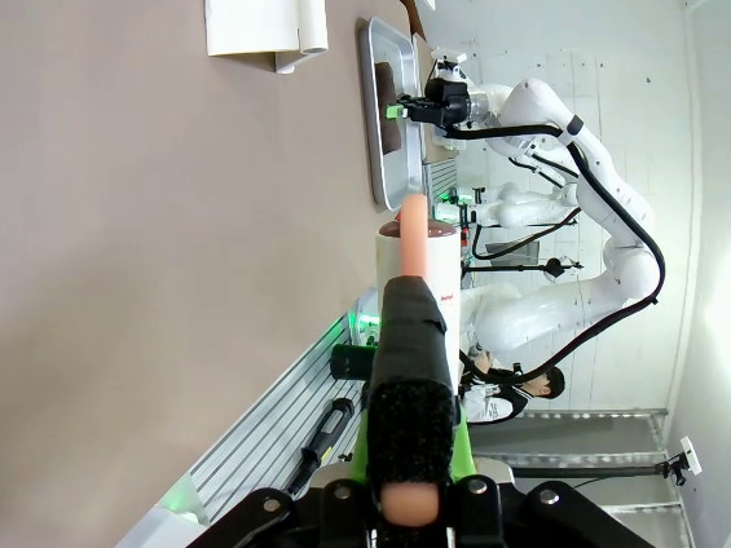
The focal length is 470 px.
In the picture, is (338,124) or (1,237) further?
(338,124)

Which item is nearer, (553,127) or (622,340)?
(553,127)

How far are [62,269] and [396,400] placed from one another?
24.5 cm

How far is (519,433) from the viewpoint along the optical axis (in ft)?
13.266

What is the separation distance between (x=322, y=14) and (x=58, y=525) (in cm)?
46.1

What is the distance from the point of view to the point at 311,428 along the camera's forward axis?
873mm

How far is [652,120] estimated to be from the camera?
314.9 cm

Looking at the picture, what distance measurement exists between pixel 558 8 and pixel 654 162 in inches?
58.07

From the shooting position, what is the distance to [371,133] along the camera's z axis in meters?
0.790

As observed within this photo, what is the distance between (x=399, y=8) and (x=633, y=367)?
3897 mm

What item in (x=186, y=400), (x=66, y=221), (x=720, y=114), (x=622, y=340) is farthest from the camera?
(x=622, y=340)

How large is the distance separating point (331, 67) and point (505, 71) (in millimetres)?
3387

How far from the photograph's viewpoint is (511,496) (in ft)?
0.314

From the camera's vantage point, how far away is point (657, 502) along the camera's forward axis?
9.048 feet

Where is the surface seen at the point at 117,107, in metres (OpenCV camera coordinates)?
(-0.174, -0.117, 0.283)

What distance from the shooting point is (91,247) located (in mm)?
269

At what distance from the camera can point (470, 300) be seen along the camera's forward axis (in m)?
1.100

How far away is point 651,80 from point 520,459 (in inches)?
132.23

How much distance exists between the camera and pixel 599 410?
396.0 cm

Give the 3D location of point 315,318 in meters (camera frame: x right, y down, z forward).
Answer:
(-0.064, 0.057, 0.595)

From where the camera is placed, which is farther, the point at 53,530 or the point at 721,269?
the point at 721,269

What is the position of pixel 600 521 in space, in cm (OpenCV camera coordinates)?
(4.9, 5.2, 8.0)

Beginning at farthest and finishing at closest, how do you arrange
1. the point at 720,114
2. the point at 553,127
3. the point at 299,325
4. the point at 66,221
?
the point at 720,114 → the point at 553,127 → the point at 299,325 → the point at 66,221
